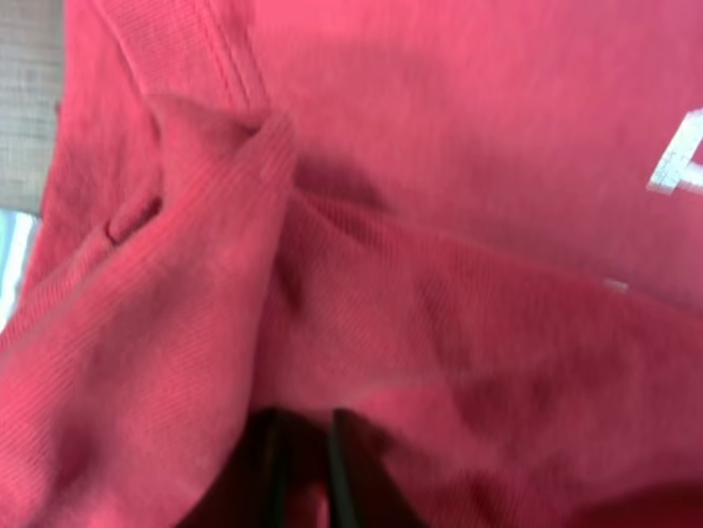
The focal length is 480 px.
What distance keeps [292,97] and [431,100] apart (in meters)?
0.03

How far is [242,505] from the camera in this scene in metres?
0.06

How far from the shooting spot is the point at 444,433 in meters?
0.09

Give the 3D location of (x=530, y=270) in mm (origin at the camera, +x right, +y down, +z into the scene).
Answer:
(36, 1, 98)

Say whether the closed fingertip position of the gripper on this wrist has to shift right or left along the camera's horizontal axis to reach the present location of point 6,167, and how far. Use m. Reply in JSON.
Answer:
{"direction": "left", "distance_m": 0.059}

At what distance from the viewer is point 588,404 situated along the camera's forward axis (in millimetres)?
98

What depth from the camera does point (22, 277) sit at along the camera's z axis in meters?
0.09

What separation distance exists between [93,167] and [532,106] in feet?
0.29

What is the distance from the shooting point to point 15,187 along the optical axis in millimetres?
88

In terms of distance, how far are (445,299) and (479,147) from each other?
0.03 m

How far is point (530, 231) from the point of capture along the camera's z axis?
0.10 metres

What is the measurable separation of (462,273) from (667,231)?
0.04 m

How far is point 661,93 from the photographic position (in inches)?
3.96

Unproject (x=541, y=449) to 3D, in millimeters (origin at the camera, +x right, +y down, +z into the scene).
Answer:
(37, 37, 97)

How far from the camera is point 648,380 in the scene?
9.9 cm

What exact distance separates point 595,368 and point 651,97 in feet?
0.18

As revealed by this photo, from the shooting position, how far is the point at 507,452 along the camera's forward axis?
0.10 metres

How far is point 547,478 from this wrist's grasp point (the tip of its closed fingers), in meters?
0.05

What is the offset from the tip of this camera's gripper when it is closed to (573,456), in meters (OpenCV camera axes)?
(0.054, 0.005, 0.004)

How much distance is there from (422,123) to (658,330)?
0.06 metres

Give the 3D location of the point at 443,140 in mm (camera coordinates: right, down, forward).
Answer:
(18, -25, 98)
